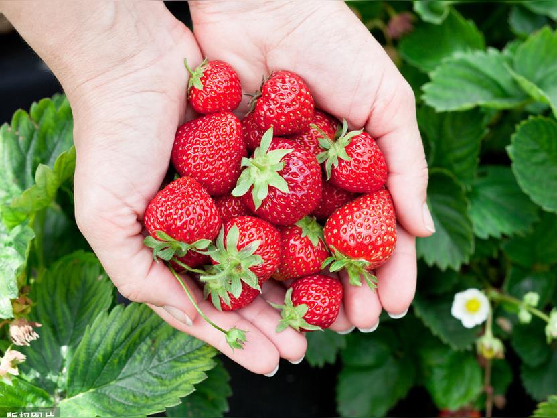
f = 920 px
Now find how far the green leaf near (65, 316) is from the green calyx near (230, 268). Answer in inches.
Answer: 4.1 inches
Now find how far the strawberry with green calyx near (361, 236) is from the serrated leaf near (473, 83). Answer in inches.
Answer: 5.8 inches
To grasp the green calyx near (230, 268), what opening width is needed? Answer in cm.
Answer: 2.9 centimeters
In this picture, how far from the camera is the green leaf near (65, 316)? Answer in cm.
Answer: About 47.7 centimeters.
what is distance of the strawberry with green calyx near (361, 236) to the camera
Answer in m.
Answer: Maybe 0.443 meters.
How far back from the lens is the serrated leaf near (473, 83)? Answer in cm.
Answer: Close to 53.9 centimeters.
